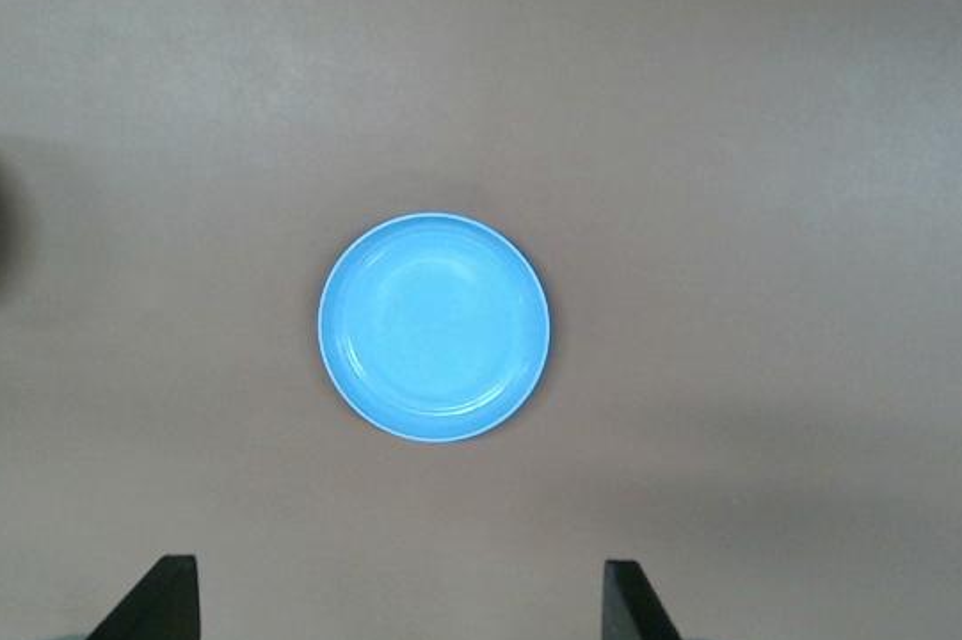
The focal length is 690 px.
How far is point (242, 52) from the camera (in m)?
0.584
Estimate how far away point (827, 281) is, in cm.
58.0
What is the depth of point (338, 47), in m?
0.577
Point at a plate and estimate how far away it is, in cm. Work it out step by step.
Position in the image: (434, 320)
Opposite edges: (319, 328), (548, 328)
Apparent span = 548 - 319 = 229 px
Physical span: about 19.9 cm
Distance from the camera = focal length * physical span / apparent span = 690 * 19.9 / 229 = 60.0 cm
